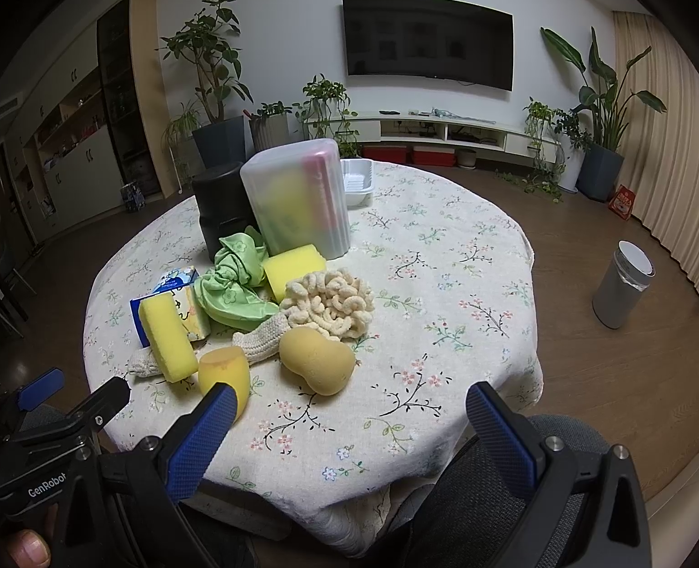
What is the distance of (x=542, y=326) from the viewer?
798 mm

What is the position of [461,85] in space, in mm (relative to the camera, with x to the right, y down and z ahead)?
(889, -1631, 1702)

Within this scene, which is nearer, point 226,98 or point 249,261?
point 249,261

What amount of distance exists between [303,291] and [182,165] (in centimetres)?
262.5

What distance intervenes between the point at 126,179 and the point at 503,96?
3.533m

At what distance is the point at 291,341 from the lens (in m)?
0.190

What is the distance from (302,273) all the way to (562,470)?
24.8 cm

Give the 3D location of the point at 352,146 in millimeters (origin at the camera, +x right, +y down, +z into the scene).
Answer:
(18, -971, 1798)

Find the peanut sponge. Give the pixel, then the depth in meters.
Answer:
(316, 360), 0.177 meters

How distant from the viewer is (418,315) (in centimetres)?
24.7

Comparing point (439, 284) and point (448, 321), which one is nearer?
point (448, 321)

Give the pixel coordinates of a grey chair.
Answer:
(485, 502)

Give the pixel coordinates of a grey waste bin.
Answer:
(623, 285)

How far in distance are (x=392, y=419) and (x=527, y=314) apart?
0.587 ft

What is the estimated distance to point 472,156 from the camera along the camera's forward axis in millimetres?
1931

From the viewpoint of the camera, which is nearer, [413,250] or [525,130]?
[413,250]

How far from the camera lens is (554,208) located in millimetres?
1508

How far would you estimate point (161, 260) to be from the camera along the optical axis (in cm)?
35.8

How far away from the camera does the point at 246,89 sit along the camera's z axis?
5.161 ft

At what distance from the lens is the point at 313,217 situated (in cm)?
28.8
